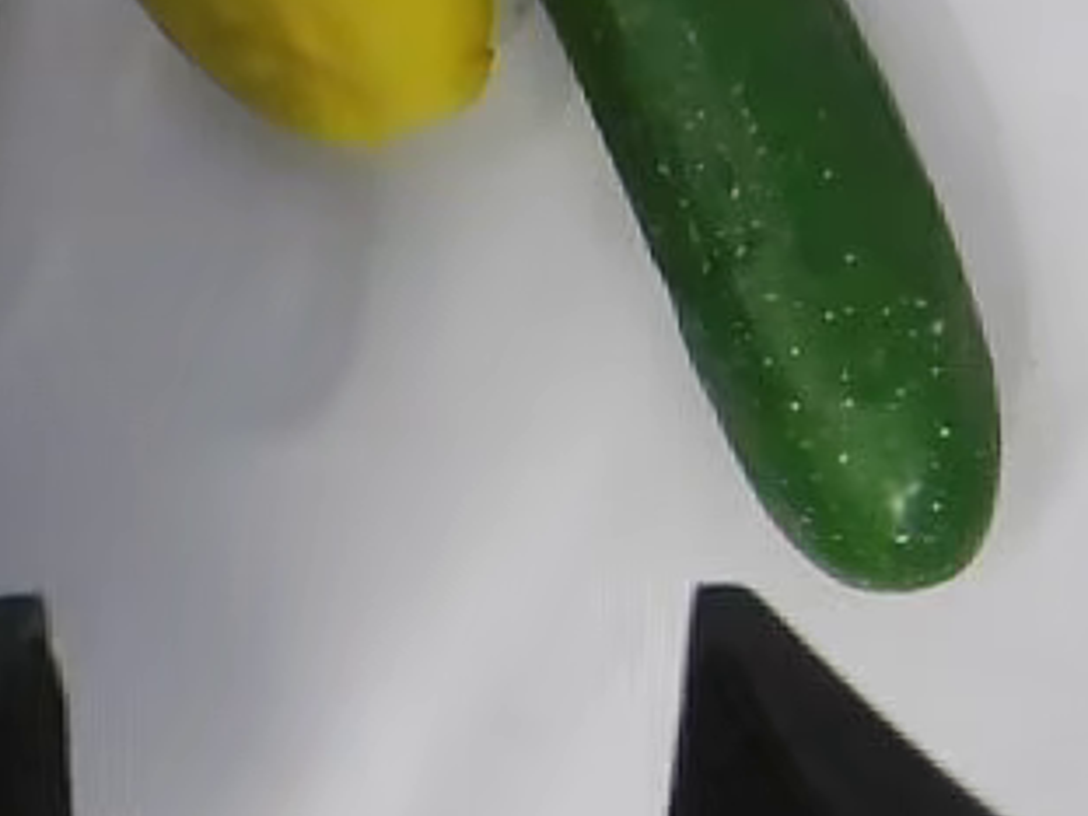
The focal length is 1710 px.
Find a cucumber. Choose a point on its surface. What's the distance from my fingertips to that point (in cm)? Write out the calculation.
Where the fingertips would meet: at (359, 710), depth ≈ 12.1 cm
Cucumber: at (767, 166), depth ≈ 28.4 cm
Forward = object depth - fingertip depth = 28.4 - 12.1 = 16.3 cm
Right of the fingertips ≈ 6.6 cm
Down from the fingertips ≈ -5.6 cm
Total distance = √(forward² + right² + down²) = √(16.3² + 6.6² + (-5.6)²) = 18.5 cm
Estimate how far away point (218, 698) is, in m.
0.329
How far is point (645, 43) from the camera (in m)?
0.285
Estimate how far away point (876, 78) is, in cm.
28.8
